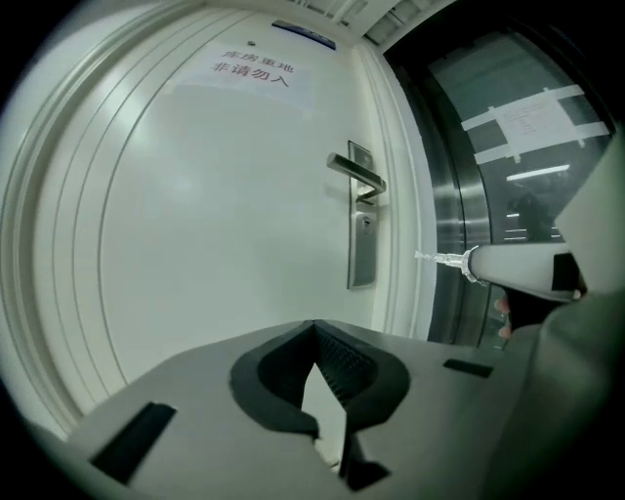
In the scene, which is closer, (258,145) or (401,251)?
(258,145)

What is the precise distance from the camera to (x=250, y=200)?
20.7 cm

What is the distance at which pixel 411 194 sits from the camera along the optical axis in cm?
32.2

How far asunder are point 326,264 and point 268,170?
7.48 inches

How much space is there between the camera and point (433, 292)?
399 millimetres

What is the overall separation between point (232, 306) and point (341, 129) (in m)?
0.42

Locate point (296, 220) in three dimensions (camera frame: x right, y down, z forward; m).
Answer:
(-0.026, -0.050, 0.240)

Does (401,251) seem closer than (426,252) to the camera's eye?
Yes

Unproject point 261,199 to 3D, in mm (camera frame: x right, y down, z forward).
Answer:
(-79, -78, 214)

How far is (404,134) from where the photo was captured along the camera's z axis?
0.33 metres

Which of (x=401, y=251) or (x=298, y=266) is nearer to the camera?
(x=298, y=266)

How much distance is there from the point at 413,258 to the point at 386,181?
0.20m

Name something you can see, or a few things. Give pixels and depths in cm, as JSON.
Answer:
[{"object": "lock plate", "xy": [360, 226], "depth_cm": 29.1}]

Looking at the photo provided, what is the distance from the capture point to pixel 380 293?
309mm

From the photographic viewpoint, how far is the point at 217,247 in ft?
0.61

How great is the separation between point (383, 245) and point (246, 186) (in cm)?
29.1

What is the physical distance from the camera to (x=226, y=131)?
183 mm

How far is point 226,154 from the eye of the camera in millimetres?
187
